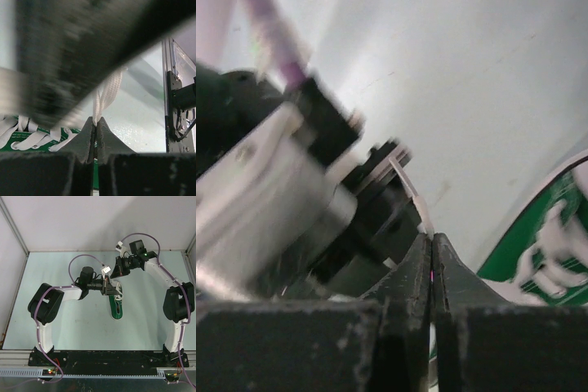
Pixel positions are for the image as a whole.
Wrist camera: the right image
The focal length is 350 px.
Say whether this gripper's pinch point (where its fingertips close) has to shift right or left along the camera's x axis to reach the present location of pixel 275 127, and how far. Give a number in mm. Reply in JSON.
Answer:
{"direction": "left", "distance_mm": 48}

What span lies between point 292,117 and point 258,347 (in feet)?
0.252

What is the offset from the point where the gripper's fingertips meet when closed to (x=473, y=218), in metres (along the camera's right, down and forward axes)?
(0.061, 0.003, 0.181)

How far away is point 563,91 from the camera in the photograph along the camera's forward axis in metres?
0.258

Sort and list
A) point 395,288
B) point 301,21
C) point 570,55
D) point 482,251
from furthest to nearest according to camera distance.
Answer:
1. point 301,21
2. point 482,251
3. point 570,55
4. point 395,288

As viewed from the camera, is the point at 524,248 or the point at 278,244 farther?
the point at 524,248

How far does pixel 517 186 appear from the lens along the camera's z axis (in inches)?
11.59

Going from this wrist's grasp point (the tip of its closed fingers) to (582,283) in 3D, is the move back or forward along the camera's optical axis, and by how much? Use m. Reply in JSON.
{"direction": "forward", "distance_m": 0.068}

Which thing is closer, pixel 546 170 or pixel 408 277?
pixel 408 277

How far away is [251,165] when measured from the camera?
3.67 inches

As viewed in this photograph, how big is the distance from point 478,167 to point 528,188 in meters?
0.052

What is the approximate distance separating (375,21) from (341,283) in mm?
330

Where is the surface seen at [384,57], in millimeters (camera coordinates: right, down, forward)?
(-8, -152, 386)

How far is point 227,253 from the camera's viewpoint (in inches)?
3.53

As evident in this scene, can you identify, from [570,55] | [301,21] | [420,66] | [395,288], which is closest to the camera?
[395,288]

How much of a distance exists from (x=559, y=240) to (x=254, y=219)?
198mm

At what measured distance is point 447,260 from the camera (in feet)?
0.345

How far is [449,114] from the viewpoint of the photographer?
0.335 m

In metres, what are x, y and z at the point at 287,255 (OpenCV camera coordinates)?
(-0.027, 0.016, 0.096)

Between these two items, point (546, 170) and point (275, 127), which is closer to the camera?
point (275, 127)

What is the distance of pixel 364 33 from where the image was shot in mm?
403

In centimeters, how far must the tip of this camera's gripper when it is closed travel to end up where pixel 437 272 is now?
5.0

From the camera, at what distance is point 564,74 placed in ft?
0.841

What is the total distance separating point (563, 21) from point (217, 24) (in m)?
0.618

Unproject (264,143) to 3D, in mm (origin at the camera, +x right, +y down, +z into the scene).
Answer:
(-33, -14, 97)

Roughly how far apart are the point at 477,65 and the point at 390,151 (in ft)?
0.635

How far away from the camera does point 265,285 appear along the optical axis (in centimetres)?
9.7
